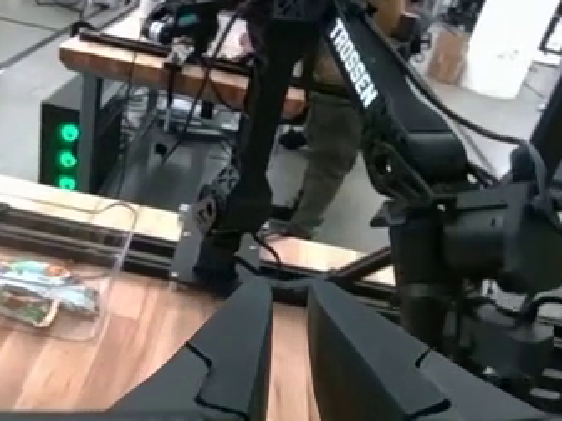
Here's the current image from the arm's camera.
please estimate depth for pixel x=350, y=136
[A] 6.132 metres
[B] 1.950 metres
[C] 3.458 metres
B

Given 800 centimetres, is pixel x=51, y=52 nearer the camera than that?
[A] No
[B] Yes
B

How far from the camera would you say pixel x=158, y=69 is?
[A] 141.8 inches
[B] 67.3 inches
B

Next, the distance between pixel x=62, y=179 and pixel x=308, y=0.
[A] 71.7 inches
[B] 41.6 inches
A

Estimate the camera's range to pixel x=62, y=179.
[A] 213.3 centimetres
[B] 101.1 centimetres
A

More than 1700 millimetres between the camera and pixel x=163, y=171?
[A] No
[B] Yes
B

